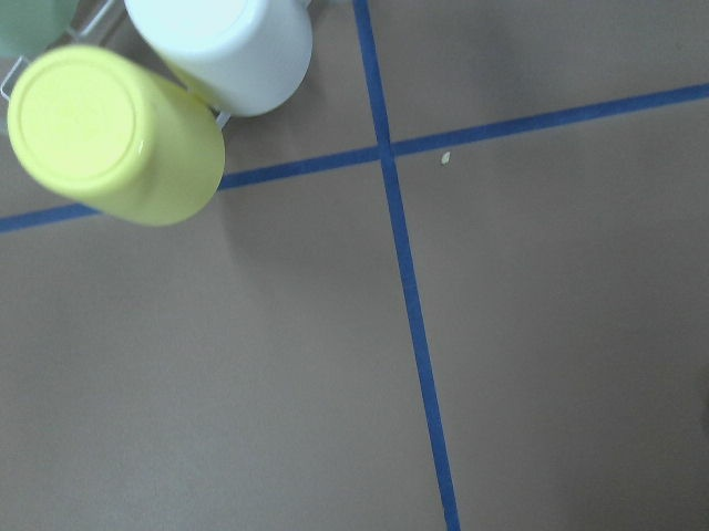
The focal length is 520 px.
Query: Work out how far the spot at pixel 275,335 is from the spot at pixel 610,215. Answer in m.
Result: Around 0.246 m.
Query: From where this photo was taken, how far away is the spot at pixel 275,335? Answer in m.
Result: Around 0.362 m.
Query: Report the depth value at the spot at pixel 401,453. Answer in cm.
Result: Around 36.5 cm.
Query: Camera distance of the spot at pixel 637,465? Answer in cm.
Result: Around 36.2 cm.
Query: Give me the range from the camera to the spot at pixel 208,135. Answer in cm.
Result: Around 25.6 cm.
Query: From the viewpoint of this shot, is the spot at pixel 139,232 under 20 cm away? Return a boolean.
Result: False
